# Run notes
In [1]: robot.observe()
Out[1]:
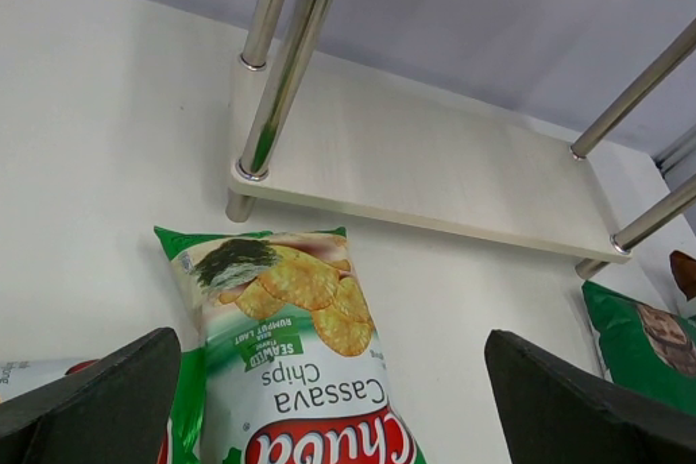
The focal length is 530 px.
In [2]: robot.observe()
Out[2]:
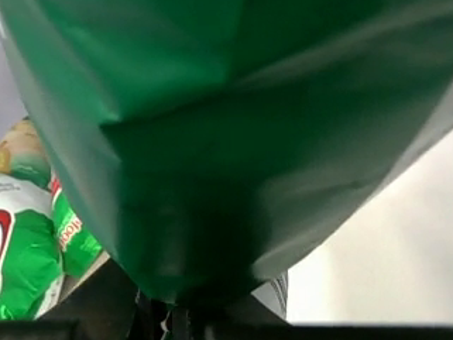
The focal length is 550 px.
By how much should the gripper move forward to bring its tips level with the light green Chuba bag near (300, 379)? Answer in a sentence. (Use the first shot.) The light green Chuba bag near (300, 379) is 98 mm ahead.
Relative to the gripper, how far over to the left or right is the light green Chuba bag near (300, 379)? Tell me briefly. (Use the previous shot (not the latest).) Maybe 28 mm to the left.
